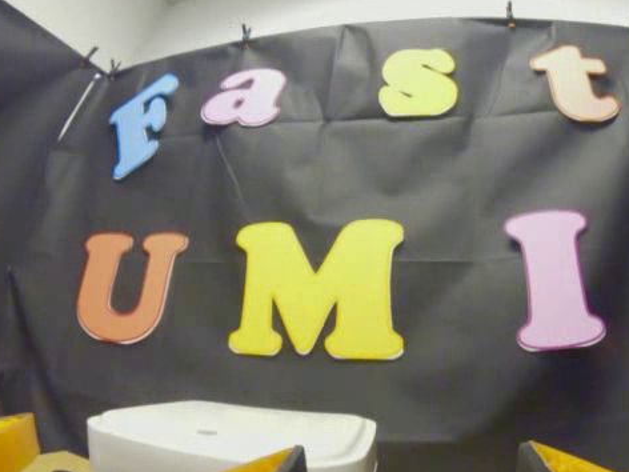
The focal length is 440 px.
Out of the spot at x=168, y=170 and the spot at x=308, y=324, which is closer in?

the spot at x=308, y=324

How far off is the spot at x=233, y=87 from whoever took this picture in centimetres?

114.1 cm

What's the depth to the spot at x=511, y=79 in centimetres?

89.1 cm

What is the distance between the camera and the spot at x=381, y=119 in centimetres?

96.2 cm

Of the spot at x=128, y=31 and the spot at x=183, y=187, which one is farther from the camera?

the spot at x=128, y=31

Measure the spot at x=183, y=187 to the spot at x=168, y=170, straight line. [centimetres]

9.2 cm

